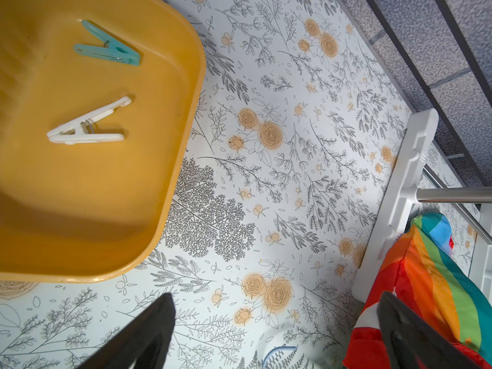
[request] How far into the scene is the teal clothespin near 118,53, counting from the camera?
[reply] 22.4 cm.
[request] Which direction and how far sideways to align the fingertips with the white clothespin near 60,135?
[reply] 20.5 cm to the left.
[request] Tell me whether the teal clothespin near 118,53 is left or right of the end effector.
[reply] Left.
[request] How far is the white clothespin near 60,135 from me, looking through this camera?
[reply] 19.9 cm.
